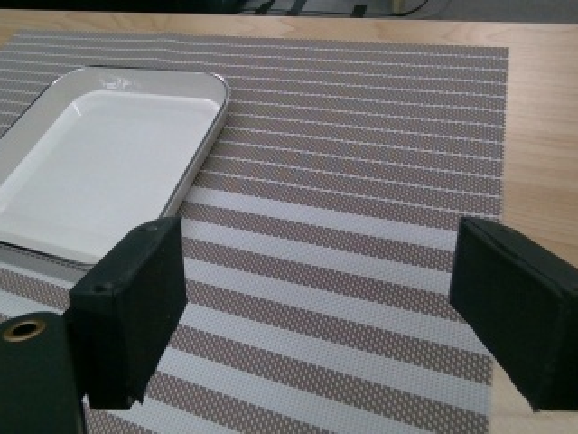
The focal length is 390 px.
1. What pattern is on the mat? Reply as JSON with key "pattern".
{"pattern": "stripes"}
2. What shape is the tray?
The tray is rectangular with rounded corners.
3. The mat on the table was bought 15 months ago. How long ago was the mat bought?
The mat was bought 15 months ago.
4. From this vantage point, how far off is pixel (123,56)? Tell me briefly.
The distance between the lens and pixel (123,56) is 0.333 m.
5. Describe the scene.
A shallow white tray with a dark rim sits empty on a striped woven mat, which lies on a light wooden table. Two black gripper fingers reach in from the left and right. Some dark cables are visible in the background at the top.
